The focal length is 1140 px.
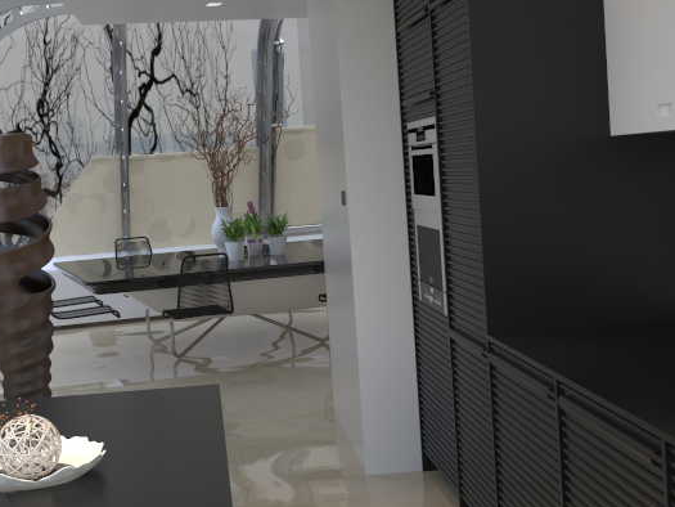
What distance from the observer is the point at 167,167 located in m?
12.0

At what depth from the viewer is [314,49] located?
257 inches

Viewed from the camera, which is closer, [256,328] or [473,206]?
[473,206]

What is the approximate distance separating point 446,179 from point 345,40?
1123 millimetres

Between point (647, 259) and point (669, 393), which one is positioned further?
point (647, 259)

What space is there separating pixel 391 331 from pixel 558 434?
2177 millimetres

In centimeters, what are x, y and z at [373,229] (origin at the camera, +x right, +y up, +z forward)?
(17, 11, 542)

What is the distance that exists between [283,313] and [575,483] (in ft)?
28.3

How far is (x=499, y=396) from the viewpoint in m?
4.01

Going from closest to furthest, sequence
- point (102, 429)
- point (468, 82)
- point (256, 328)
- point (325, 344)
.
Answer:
point (102, 429)
point (468, 82)
point (325, 344)
point (256, 328)

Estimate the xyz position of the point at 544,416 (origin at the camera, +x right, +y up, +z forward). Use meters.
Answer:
(0.61, -0.48, 3.47)

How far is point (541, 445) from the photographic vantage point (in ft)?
11.6

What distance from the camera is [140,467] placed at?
248 centimetres

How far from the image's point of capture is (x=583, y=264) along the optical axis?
4083mm

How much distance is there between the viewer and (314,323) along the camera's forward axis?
10.9 metres

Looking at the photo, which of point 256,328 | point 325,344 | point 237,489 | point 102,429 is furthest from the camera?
point 256,328

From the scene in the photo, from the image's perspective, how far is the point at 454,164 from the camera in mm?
4417

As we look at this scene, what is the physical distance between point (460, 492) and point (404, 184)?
148 centimetres

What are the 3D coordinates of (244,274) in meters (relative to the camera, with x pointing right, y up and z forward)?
(-0.71, -0.16, 8.70)

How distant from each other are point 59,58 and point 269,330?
11.5 feet

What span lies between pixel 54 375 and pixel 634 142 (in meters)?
5.90

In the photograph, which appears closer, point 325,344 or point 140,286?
point 140,286

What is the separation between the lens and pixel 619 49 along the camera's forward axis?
3919 mm
